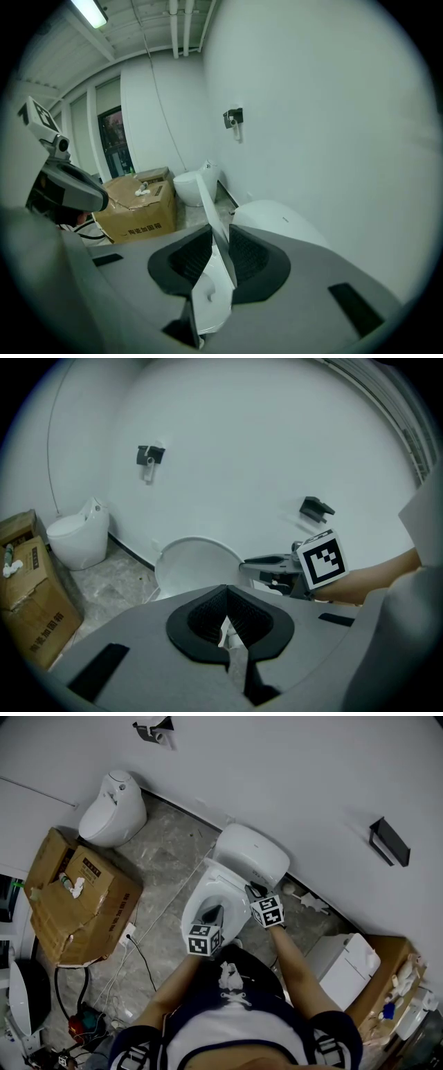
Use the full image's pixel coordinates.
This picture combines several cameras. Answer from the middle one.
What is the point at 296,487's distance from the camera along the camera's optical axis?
0.488m

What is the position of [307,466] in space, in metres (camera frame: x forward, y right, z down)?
(0.433, 0.460, -0.382)

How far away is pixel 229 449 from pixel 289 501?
0.447m

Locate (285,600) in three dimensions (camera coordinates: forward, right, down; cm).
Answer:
(7.0, 5.0, 5.4)

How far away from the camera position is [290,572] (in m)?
0.145

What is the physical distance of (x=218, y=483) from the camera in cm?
56.7

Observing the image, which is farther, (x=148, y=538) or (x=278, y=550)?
(x=148, y=538)

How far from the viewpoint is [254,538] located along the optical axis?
0.633 meters

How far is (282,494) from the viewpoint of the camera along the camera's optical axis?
51.8 centimetres

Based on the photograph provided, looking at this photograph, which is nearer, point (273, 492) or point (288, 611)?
point (288, 611)

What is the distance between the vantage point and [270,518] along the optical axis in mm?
575

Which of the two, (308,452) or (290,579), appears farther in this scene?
(308,452)

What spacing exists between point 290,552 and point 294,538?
0.101 metres

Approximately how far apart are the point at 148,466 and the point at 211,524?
1.988 ft

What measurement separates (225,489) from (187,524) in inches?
13.72

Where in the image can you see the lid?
(198,565)

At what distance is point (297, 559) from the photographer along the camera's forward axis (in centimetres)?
15.8

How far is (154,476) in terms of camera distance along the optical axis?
0.627 meters
